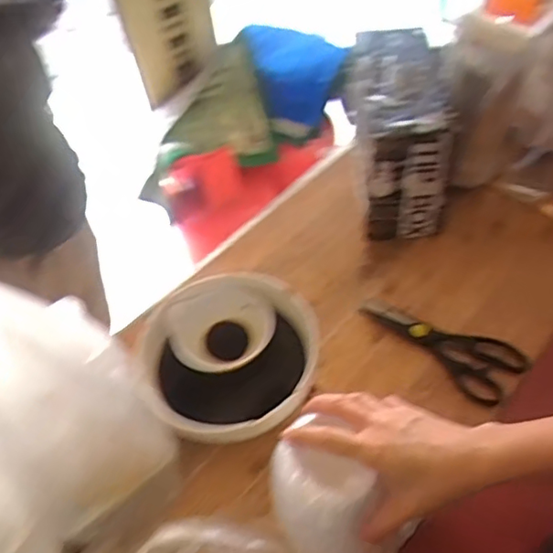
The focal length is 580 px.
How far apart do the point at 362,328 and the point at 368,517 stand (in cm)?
25.2

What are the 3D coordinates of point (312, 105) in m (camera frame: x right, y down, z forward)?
(0.092, -0.434, 1.461)

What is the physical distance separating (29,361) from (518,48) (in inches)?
23.86

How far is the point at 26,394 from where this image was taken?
0.431 metres

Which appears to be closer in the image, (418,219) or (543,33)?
(543,33)

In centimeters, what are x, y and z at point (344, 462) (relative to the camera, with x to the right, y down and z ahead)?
(5.6, 15.1, 46.5)

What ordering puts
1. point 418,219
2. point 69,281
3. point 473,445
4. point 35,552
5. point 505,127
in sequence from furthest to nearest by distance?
point 69,281
point 505,127
point 418,219
point 35,552
point 473,445

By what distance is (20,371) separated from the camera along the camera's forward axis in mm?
419

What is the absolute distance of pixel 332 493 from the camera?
461 mm

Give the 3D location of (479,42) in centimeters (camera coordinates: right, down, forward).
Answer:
(23.8, -27.4, 66.0)

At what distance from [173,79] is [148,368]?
99.6 cm

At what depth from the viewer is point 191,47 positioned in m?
1.377

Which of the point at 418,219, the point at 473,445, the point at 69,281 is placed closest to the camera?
the point at 473,445

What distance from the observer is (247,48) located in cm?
136.6

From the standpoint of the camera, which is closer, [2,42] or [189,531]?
[189,531]

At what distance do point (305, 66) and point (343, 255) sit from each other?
0.764m

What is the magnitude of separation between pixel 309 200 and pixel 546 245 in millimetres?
322

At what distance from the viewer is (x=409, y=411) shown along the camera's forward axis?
0.486 metres

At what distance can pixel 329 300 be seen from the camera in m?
0.715

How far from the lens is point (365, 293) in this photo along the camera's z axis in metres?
0.700

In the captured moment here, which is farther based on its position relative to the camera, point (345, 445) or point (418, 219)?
point (418, 219)

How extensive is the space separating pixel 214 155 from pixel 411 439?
1007mm

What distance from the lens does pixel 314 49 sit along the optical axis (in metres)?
1.329
